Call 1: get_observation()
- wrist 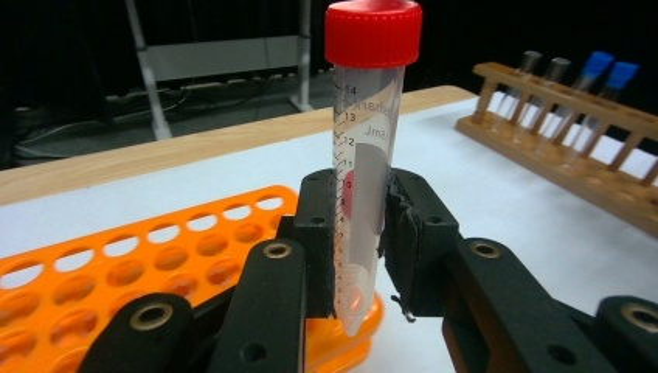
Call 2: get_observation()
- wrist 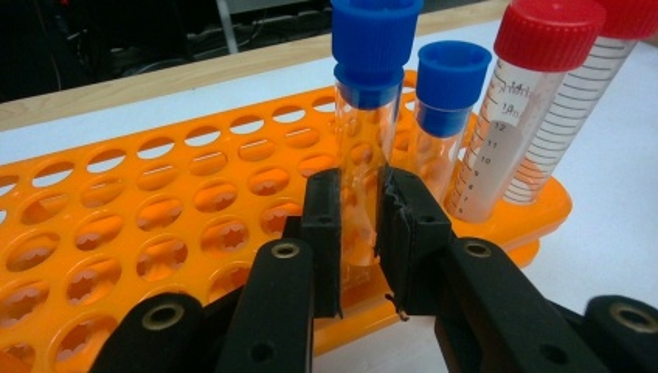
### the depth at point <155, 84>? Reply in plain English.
In this image, the depth of point <155, 84> is roughly 34 centimeters.

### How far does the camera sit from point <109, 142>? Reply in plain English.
The depth of point <109, 142> is 17 centimeters.

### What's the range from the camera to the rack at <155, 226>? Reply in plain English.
The distance between the lens and the rack at <155, 226> is 14 centimeters.

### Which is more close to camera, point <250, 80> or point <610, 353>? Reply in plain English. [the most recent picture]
Comparing point <250, 80> and point <610, 353>, the smaller distance from the camera belongs to point <610, 353>.

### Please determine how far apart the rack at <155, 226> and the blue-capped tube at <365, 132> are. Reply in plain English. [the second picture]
The distance from the rack at <155, 226> to the blue-capped tube at <365, 132> is 11 centimeters.

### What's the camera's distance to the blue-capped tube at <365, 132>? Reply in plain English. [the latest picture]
From where the picture was taken, the blue-capped tube at <365, 132> is about 7 centimeters away.

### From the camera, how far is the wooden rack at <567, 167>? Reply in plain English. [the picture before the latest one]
The wooden rack at <567, 167> sits 36 centimeters from the camera.

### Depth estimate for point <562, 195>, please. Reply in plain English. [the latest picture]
The distance from the camera to point <562, 195> is 13 centimeters.

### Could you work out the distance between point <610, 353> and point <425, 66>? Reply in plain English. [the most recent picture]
A straight line from point <610, 353> to point <425, 66> would be 6 centimeters long.

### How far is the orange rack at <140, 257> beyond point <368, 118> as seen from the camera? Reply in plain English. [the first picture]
Along the optical axis, the orange rack at <140, 257> is offset behind point <368, 118> by 11 centimeters.

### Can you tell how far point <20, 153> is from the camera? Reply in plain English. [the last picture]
The distance between the camera and point <20, 153> comes out to 24 centimeters.

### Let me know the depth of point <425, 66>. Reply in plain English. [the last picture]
The camera is separated from point <425, 66> by 8 centimeters.

